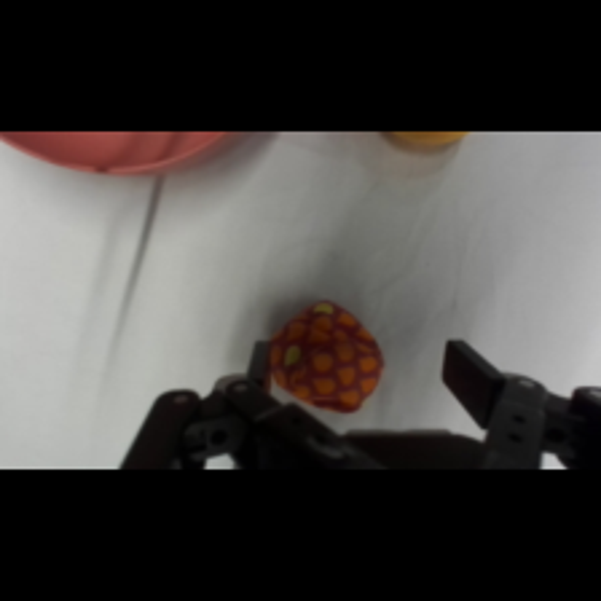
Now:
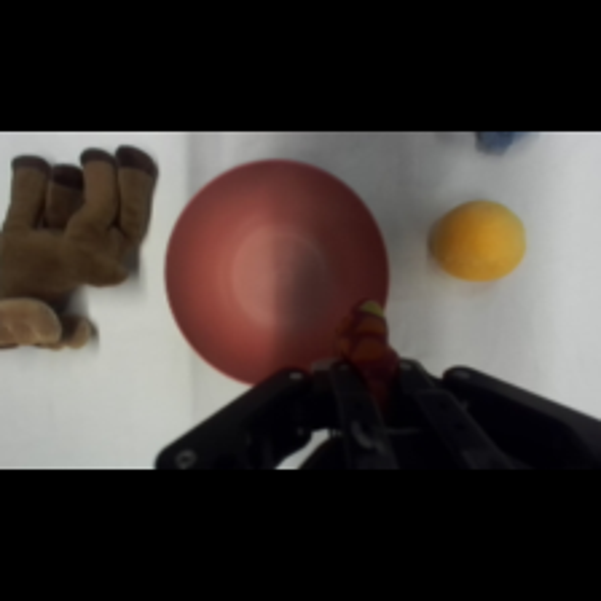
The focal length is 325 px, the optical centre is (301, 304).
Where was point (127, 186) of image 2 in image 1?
out of view
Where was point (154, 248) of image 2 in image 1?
out of view
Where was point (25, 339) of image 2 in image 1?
out of view
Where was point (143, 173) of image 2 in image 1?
out of view
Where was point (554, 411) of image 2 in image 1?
on the gripper
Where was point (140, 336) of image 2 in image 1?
out of view
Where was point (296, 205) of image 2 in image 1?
out of view
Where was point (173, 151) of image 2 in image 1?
out of view
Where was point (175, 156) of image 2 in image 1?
out of view
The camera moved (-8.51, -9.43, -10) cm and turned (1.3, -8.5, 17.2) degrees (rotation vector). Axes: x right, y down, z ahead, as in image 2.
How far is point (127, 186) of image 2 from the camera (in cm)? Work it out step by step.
Match in image 1: out of view, so can't triangulate
Estimated depth ~ 28.8 cm
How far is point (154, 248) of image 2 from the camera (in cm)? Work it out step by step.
Match in image 1: out of view, so can't triangulate
Estimated depth ~ 31.7 cm
